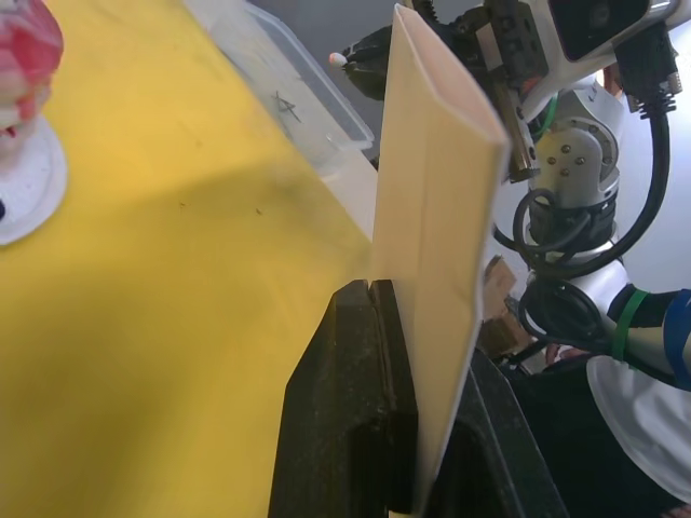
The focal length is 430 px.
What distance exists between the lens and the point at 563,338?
352 millimetres

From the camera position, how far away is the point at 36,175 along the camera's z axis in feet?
0.579

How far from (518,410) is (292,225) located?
0.950 feet

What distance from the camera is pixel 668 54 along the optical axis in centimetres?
16.7

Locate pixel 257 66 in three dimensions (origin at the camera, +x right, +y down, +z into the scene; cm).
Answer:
(-11.4, -22.9, 50.9)

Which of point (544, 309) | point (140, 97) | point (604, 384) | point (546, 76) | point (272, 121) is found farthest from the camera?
point (604, 384)

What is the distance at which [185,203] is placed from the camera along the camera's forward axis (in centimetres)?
25.4

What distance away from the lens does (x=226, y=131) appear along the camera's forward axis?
1.143 feet

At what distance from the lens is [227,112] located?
0.370 meters

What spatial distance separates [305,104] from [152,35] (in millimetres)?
227

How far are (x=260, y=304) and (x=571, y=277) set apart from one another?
236mm

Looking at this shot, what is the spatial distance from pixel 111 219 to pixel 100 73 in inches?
4.82

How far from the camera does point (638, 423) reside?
84.6cm

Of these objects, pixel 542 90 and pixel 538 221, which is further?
pixel 538 221

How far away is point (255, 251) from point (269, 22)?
38.6cm

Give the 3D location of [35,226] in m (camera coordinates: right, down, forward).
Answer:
(-0.126, -0.012, 0.166)

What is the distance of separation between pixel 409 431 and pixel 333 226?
344mm

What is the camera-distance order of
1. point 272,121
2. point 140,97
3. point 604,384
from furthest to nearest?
1. point 604,384
2. point 272,121
3. point 140,97

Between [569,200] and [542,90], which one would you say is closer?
[542,90]

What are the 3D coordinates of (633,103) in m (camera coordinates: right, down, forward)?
(0.118, -0.065, 0.180)

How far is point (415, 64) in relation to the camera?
0.066 metres

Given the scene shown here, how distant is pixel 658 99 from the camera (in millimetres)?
173
